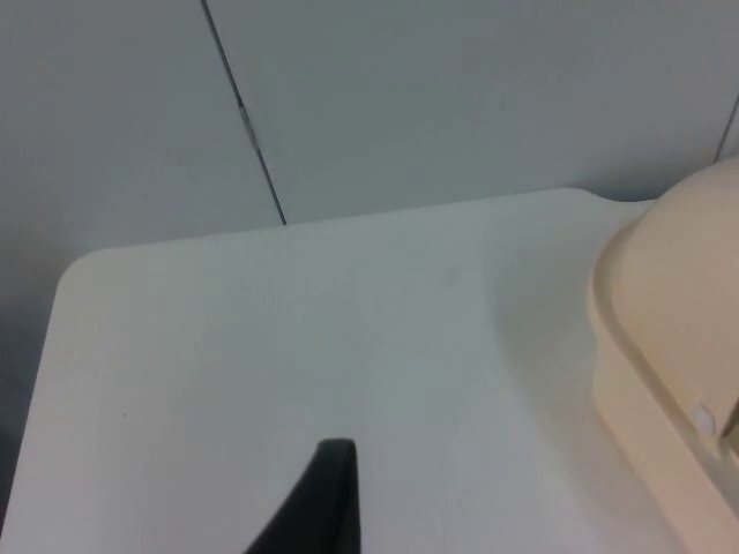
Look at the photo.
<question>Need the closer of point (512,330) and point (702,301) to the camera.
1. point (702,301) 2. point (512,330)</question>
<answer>1.</answer>
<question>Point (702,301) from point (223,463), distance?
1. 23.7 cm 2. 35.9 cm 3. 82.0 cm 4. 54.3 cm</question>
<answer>2.</answer>
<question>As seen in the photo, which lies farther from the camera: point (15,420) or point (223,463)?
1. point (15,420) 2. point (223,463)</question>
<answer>1.</answer>
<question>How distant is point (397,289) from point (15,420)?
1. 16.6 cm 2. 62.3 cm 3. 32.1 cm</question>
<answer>2.</answer>
